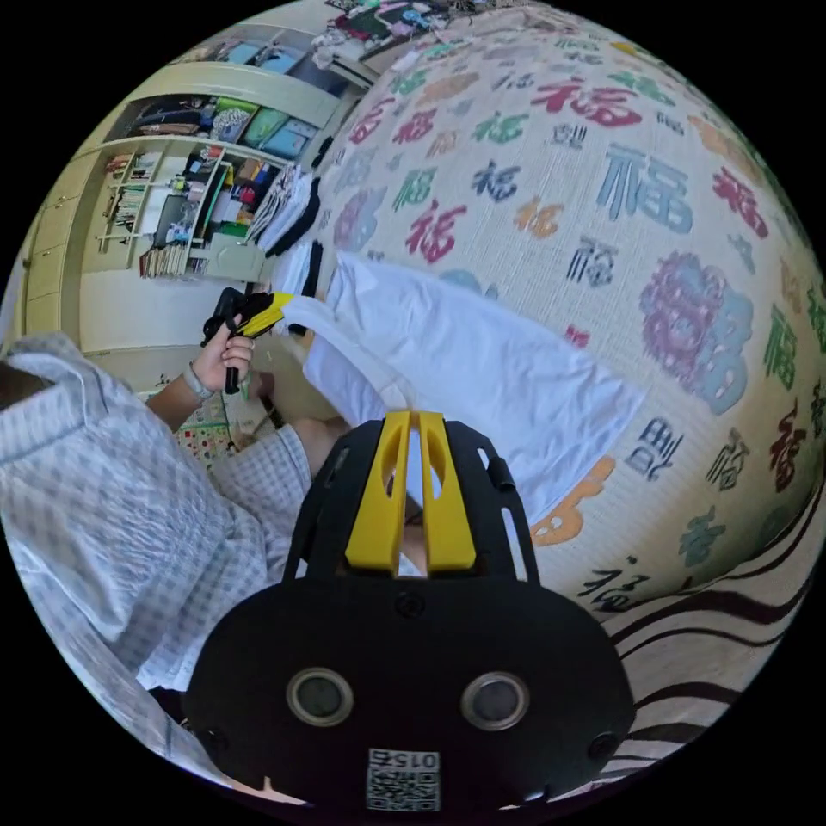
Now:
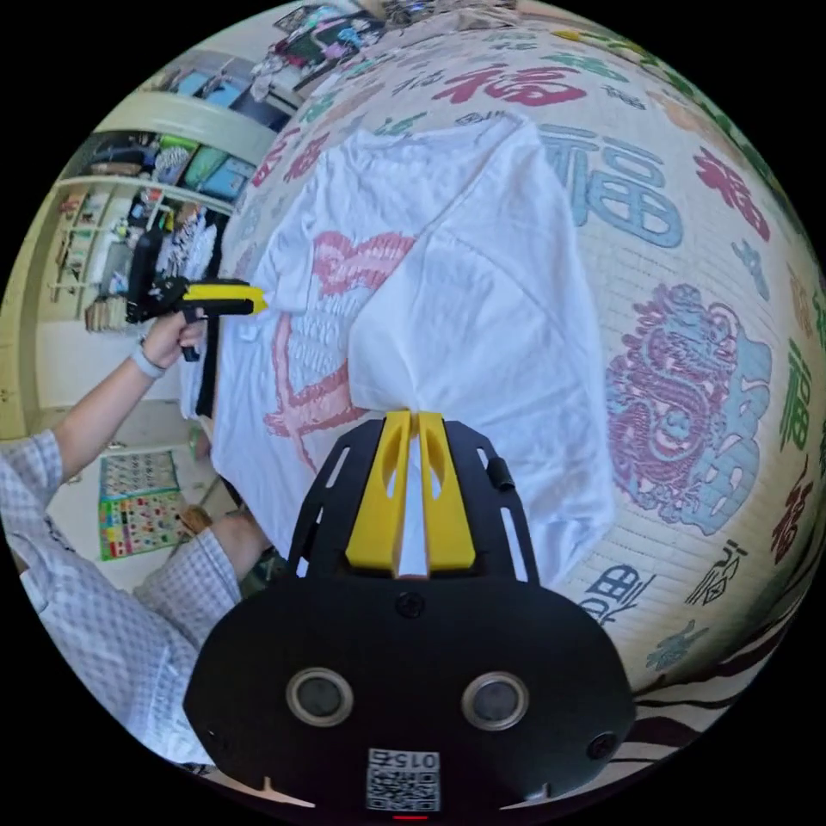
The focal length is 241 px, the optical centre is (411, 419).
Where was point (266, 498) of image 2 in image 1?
[368, 393]
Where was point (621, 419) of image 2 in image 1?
[650, 320]
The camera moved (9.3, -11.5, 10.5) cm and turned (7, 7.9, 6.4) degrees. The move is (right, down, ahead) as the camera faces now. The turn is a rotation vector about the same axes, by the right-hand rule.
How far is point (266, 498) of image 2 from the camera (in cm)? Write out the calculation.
Same point in image 1: (368, 393)
Lens distortion: too large to triangulate
Depth by eye ≈ 35.4 cm
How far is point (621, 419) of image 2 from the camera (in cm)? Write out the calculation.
Same point in image 1: (650, 320)
Lens distortion: too large to triangulate
Depth by eye ≈ 12.1 cm
